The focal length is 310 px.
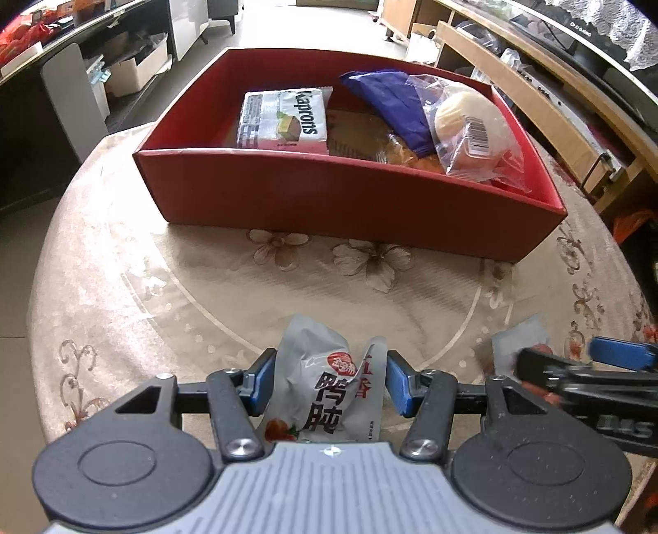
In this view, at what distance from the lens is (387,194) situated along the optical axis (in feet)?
0.54

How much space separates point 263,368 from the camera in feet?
0.39

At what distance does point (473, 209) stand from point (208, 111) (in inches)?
8.83

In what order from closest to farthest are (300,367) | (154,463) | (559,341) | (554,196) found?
(154,463) < (300,367) < (554,196) < (559,341)

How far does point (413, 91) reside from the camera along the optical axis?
20.9 cm

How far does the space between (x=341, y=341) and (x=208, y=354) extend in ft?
0.26

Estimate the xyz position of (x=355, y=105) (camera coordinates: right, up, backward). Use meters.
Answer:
(0.024, 0.184, -0.274)

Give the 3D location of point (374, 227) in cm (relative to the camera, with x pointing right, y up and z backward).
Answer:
(2.7, 3.7, -19.2)

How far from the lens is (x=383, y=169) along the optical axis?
0.15 metres

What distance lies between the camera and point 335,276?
0.638ft

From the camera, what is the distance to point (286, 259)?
7.73 inches

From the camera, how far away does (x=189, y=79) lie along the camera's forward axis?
83.8 centimetres

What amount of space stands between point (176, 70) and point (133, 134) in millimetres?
1030

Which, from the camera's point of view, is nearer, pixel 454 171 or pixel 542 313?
pixel 454 171

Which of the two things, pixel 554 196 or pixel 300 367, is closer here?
pixel 300 367

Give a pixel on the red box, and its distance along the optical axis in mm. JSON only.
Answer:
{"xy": [349, 196], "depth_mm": 169}

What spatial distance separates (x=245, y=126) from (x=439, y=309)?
0.17 m

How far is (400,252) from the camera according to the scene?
0.21 m
